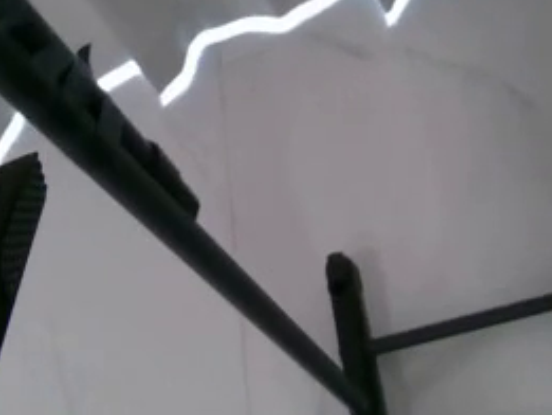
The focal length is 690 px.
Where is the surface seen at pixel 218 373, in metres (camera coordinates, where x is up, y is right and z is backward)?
(-0.221, -0.076, -0.911)

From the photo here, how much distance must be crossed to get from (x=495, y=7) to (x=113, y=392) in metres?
0.796

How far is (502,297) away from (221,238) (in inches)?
15.97

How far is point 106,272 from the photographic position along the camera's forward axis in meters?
1.063

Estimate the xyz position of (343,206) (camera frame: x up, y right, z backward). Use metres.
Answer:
(0.001, 0.094, -0.968)

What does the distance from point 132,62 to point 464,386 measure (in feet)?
2.546

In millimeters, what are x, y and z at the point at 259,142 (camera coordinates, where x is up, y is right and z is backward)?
(101, -27, -1080)

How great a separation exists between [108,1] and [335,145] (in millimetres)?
421

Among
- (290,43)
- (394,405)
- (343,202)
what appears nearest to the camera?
(394,405)

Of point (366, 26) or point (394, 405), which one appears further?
point (366, 26)

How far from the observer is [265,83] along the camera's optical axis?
3.745 ft

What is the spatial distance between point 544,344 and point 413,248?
0.643 feet

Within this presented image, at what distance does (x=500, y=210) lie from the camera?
0.877 m

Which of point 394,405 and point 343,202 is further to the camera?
point 343,202

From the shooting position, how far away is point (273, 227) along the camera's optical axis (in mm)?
993

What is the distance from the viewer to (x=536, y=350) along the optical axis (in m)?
0.779

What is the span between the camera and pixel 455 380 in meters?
0.796

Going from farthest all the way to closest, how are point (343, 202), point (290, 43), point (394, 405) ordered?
1. point (290, 43)
2. point (343, 202)
3. point (394, 405)

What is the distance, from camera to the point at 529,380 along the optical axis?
2.518 feet

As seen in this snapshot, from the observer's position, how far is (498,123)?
938mm

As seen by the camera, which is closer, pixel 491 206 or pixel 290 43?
pixel 491 206

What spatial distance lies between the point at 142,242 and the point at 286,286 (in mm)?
261

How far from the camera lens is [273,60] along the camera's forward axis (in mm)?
1158
